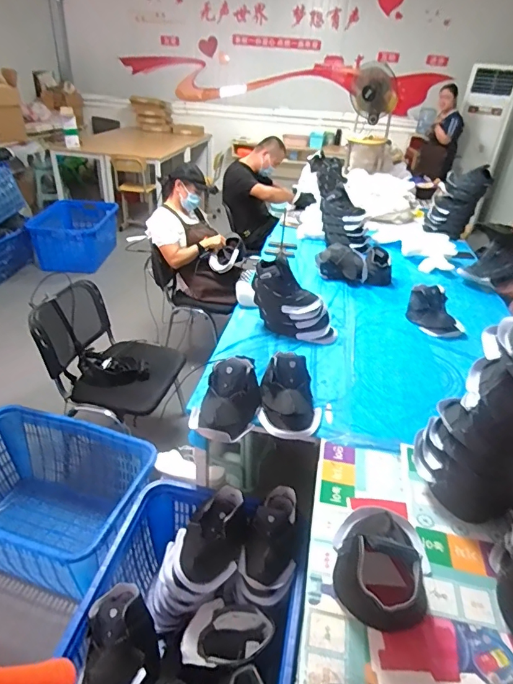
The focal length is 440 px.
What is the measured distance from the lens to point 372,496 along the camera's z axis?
1.13 meters

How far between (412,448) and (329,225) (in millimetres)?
1653

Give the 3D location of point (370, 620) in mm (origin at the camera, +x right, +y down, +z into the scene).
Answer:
(222, 542, 862)

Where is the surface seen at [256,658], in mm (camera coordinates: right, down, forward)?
(-1, 879, 1231)

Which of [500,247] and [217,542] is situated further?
[500,247]

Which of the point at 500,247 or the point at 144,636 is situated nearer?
the point at 144,636

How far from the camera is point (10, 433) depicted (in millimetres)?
1921

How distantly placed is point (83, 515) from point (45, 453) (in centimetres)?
34.2

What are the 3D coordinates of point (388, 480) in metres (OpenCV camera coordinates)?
(0.352, 0.368, 1.179)

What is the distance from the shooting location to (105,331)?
214.8cm

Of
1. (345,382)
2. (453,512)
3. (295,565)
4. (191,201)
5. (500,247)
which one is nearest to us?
(453,512)

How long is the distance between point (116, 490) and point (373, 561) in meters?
1.31

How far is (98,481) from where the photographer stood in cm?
198.9

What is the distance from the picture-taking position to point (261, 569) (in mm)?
1294

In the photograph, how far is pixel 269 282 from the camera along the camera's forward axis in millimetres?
1688

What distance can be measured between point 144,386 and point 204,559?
87.8 centimetres

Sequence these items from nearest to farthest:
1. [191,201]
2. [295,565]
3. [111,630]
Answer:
[111,630] < [295,565] < [191,201]

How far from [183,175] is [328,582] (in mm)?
2416

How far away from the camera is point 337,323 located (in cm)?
185.5

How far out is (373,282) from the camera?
7.334ft

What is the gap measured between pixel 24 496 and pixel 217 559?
1.10m

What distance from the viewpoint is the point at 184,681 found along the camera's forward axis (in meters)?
1.24

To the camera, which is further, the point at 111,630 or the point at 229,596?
the point at 229,596
